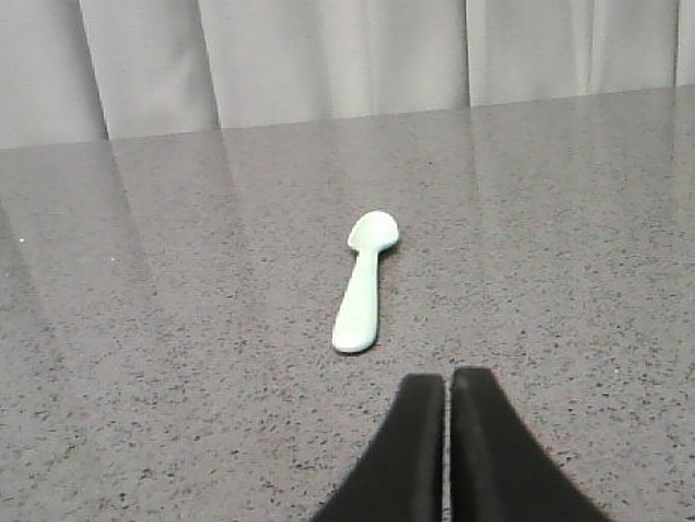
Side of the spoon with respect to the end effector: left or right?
Left.
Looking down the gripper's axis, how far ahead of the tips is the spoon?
About 13.4 in.
